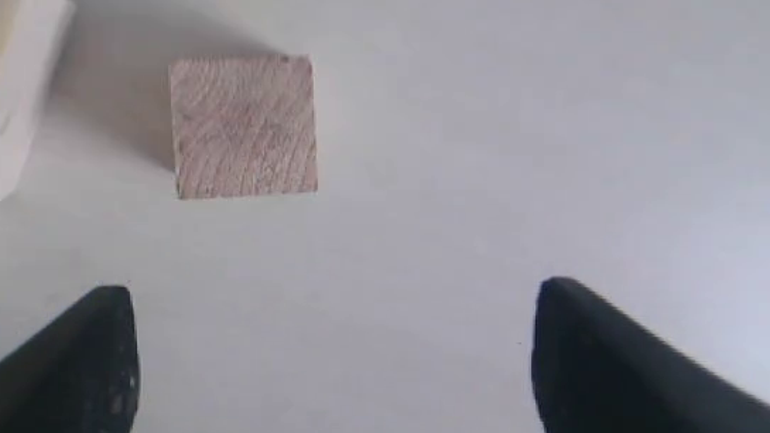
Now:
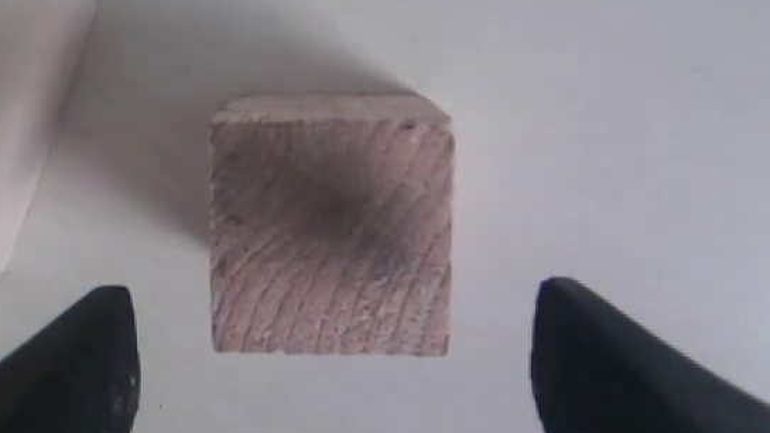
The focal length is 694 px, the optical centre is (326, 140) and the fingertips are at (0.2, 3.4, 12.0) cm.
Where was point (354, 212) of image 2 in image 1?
[257, 110]
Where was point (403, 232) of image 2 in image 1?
[287, 121]
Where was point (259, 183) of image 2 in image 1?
[200, 95]
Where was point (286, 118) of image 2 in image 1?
[214, 57]
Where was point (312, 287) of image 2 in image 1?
[236, 156]
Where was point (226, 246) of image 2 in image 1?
[183, 134]
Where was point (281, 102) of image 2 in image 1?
[209, 52]
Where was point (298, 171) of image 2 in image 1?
[223, 87]
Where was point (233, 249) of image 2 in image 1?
[187, 135]
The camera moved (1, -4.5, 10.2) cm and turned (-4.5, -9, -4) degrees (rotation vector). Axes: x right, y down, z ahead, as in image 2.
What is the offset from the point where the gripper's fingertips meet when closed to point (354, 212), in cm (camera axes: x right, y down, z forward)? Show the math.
Same point in image 1: (257, 110)
Lens distortion: small
With the camera's turn undone = (257, 110) rotated by (4.5, 9, 4) degrees = (370, 54)
Disparity in y = 54 − 212 = -158 px
Pixels from centre = 54 − 140 = -86 px
Depth = (focal length × move down − pixels from centre × move ahead) / disparity = (694 × (-4.5) − (-86) × 10.2) / (-158) = (-3123 − (-877.2)) / (-158) = -2245.8 / (-158) = 14.2 cm
Right of the camera = (x − centre x) × depth / focal length = (354 − 326) × 14.2 / 694 = 0.6 cm
Down from the camera = (y − centre y) × depth / focal length = (212 − 140) × 14.2 / 694 = 1.5 cm
Offset = (right, down, depth) − fingertips = (0.6, 1.5, 14.2) − (0.2, 3.4, 12.0) = (0.4, -1.9, 2.2) cm
Between the fingers? no
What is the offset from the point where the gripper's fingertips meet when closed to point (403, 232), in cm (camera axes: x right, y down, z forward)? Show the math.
Same point in image 1: (287, 121)
Lens distortion: small
With the camera's turn undone = (287, 121) rotated by (4.5, 9, 4) degrees = (400, 67)
Disparity in y = 67 − 232 = -165 px
Pixels from centre = 67 − 140 = -73 px
Depth = (focal length × move down − pixels from centre × move ahead) / disparity = (694 × (-4.5) − (-73) × 10.2) / (-165) = (-3123 − (-744.6)) / (-165) = -2378.4 / (-165) = 14.4 cm
Right of the camera = (x − centre x) × depth / focal length = (403 − 326) × 14.4 / 694 = 1.6 cm
Down from the camera = (y − centre y) × depth / focal length = (232 − 140) × 14.4 / 694 = 1.9 cm
Offset = (right, down, depth) − fingertips = (1.6, 1.9, 14.4) − (0.2, 3.4, 12.0) = (1.4, -1.5, 2.4) cm
Between the fingers? no
